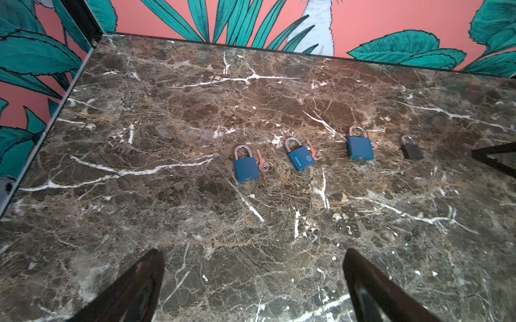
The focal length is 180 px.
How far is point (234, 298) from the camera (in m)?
0.241
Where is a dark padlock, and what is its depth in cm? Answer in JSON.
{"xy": [412, 153], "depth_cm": 36.2}
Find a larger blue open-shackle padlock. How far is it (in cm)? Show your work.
Pixel: (359, 144)
Edges: (347, 144), (371, 141)
Apparent size = √((371 − 347)² + (144 − 141)²) = 24 px
Physical size ≈ 4.9 cm
Depth = focal length × physical size / apparent size = 180 × 4.9 / 24 = 36.8 cm
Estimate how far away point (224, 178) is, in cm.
30.8
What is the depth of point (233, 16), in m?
0.425
